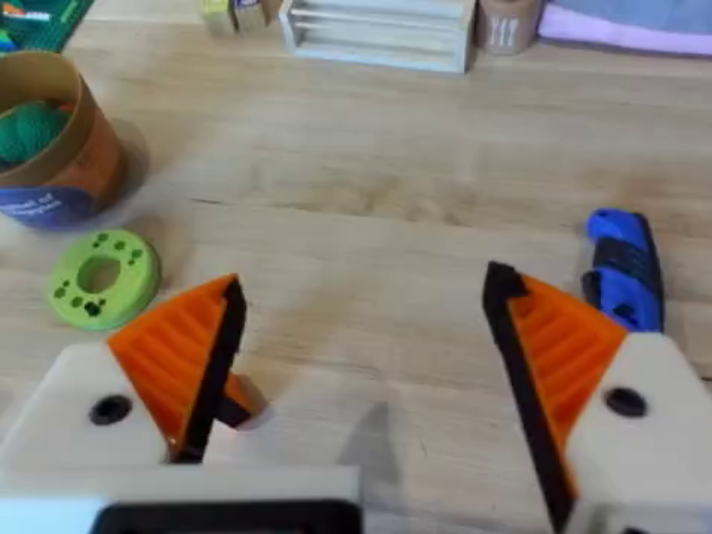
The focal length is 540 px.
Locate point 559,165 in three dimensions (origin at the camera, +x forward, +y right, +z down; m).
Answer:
(0.476, 0.179, -0.089)

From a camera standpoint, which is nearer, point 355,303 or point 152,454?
point 152,454

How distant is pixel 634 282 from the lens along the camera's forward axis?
0.38 meters

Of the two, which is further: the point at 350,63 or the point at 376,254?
the point at 350,63

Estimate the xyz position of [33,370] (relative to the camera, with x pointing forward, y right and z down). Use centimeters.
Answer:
(44.4, -26.5, 8.5)

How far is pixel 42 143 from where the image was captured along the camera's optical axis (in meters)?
0.42

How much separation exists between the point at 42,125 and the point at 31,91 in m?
0.12

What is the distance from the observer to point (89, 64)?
60.4 cm

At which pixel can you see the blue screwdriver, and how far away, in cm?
(620, 270), 39.1 cm

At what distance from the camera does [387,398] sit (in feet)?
1.32

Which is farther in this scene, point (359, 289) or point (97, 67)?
point (97, 67)

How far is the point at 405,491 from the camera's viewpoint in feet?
1.23

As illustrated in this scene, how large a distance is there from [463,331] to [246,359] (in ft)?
0.56

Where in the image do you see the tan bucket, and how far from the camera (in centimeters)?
(57,184), 44.2 centimeters

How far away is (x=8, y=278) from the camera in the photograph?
0.49 metres

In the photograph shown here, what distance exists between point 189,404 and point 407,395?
29.5 cm

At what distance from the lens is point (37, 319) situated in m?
0.46

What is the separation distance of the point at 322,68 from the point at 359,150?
0.381 ft

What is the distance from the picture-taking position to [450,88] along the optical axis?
528mm
